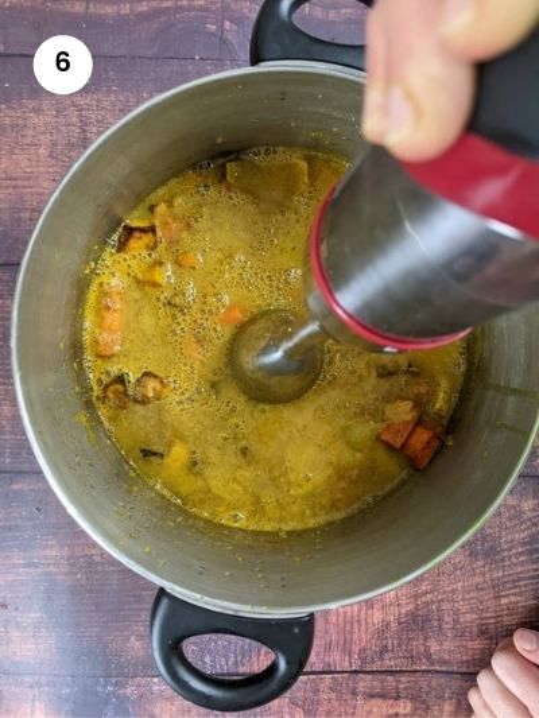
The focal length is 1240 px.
At what distance from the camera does the chopped vegetable at pixel column 109, row 319 appear?
Answer: 680 mm
Please compute the straight-line distance between the chopped vegetable at pixel column 109, row 319 and the black pot handle at pixel column 221, row 689.
Answer: 206 mm
Could you estimate how far the yellow soup is from the camera?
Answer: 681 mm
Along the viewing direction, how far away is the carrot chunk at pixel column 421, row 446?
Answer: 687 mm
